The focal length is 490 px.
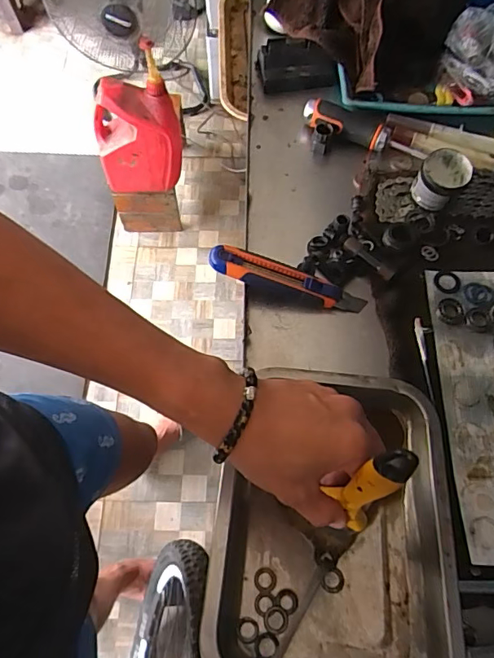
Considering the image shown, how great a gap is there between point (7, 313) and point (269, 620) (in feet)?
1.00

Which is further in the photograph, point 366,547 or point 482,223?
point 482,223

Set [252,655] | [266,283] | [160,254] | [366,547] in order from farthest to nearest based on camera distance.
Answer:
1. [160,254]
2. [266,283]
3. [366,547]
4. [252,655]

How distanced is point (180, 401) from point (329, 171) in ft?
1.39

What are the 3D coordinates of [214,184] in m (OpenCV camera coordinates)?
(-0.118, -0.530, 1.778)

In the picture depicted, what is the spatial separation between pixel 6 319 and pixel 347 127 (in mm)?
494

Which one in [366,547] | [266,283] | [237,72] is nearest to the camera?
[366,547]

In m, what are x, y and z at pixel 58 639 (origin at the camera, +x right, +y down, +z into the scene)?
(-0.161, 0.265, 0.414)

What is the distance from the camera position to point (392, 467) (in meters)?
0.29

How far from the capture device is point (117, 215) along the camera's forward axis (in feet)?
5.34

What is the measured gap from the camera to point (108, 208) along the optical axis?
1.70m

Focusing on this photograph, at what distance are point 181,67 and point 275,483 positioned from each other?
206.9cm

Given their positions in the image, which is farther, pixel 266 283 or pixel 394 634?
pixel 266 283

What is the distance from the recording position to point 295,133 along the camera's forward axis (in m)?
0.64

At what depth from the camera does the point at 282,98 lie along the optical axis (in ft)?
2.23

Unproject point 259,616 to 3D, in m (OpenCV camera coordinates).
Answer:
(0.010, 0.229, 0.387)

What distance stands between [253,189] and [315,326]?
0.658 feet

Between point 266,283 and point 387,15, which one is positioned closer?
point 266,283

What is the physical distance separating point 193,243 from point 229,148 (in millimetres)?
441

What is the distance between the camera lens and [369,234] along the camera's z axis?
1.855 feet

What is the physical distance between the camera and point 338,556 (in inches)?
16.40

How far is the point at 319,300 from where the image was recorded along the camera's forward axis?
524 mm

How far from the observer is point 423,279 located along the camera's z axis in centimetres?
53.8
